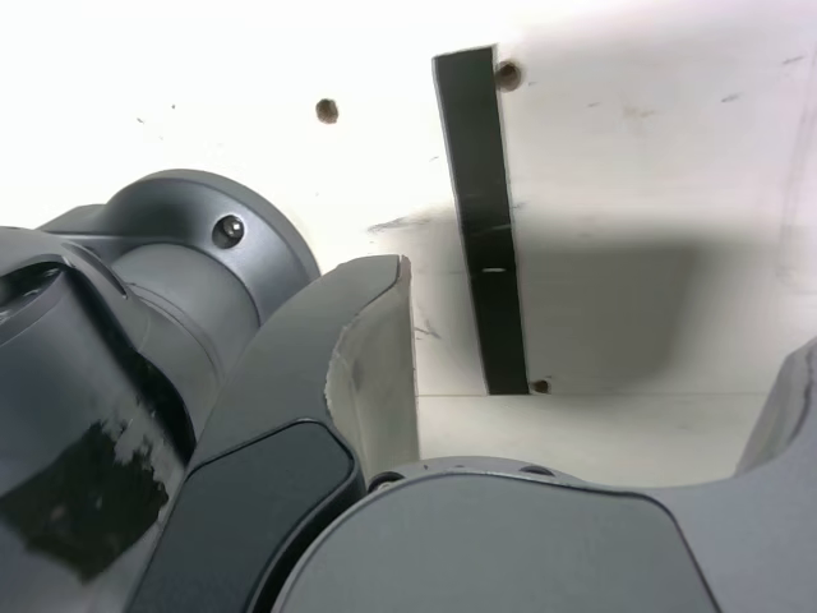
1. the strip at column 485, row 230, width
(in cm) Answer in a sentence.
It's about 2.0 centimeters across.
